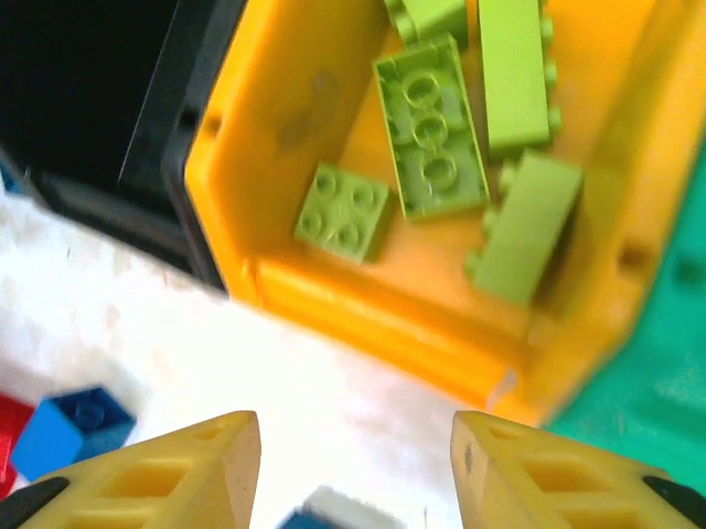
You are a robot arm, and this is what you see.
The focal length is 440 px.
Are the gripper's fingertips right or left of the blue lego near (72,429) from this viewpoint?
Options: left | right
right
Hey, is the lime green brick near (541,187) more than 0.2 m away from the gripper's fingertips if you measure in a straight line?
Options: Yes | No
No
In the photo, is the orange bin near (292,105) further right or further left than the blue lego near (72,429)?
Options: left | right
right
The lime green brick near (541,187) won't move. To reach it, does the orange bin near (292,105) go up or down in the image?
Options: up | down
down
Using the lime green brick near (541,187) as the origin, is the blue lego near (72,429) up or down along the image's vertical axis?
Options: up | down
down
